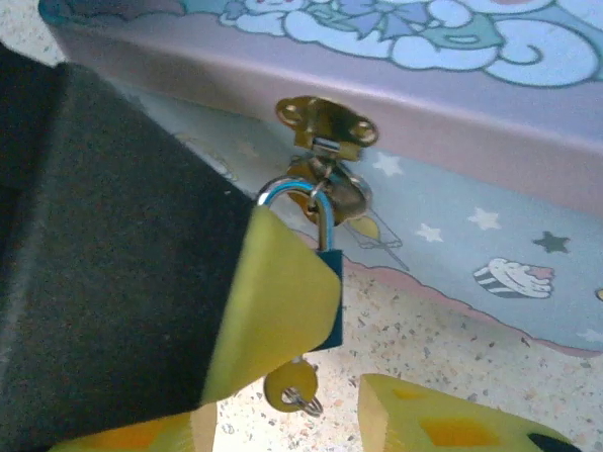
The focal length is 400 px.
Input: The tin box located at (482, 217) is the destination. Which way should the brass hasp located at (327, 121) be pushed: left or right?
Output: Right
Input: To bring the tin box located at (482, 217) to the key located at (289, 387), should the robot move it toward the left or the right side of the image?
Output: Left
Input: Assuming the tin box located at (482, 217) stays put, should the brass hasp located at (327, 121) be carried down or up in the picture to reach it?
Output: Down
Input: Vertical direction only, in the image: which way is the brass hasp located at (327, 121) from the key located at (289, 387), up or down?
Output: Up
